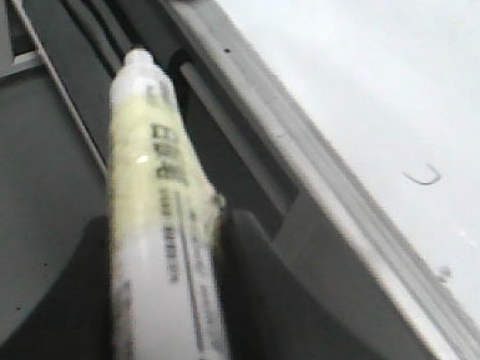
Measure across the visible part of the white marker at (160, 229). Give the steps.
True span ≈ 1.7 cm
Opposite edges: (113, 232), (215, 227)
Span in pixels = sqrt((215 - 113)^2 + (232 - 227)^2) = 102 px
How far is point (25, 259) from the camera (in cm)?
117.5
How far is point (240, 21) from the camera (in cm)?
30.6
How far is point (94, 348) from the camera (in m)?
0.07
